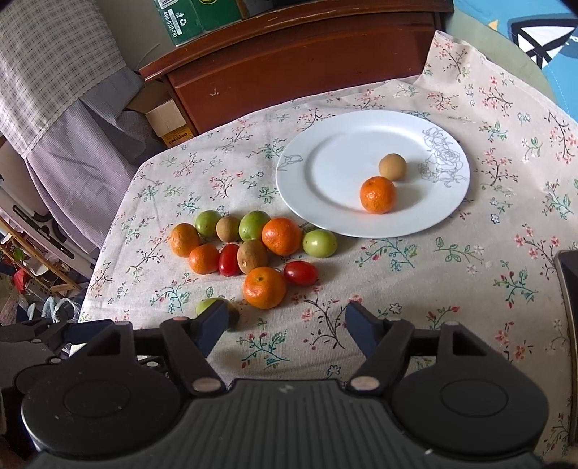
Prompt: For this image, determine the depth of the spot at pixel (x=185, y=254).
Response: I'd say 25.9 cm.

Prompt: Report the depth value at the spot at pixel (x=89, y=118).
Response: Depth: 42.6 cm.

Prompt: Is the spot at pixel (x=142, y=114) farther from the camera than the spot at pixel (x=319, y=29)? (yes/no)
Response: yes

Prompt: What's the distance from my viewpoint to the spot at pixel (x=262, y=284)?
Response: Approximately 19.9 cm.

Prompt: Q: distance between the spot at pixel (x=89, y=118) and the spot at pixel (x=142, y=114)?
Response: Estimated: 13.6 cm.

Prompt: For the spot at pixel (x=299, y=187) and the spot at pixel (x=394, y=367), which is farther from the camera?
Response: The spot at pixel (x=299, y=187) is deeper.

Prompt: How far are the spot at pixel (x=319, y=29) and the spot at pixel (x=394, y=367) from each other?
Response: Roughly 41.1 cm.

Prompt: Please compute the straight-line distance between the spot at pixel (x=262, y=284) and the spot at pixel (x=185, y=254).
Response: About 10.4 cm.

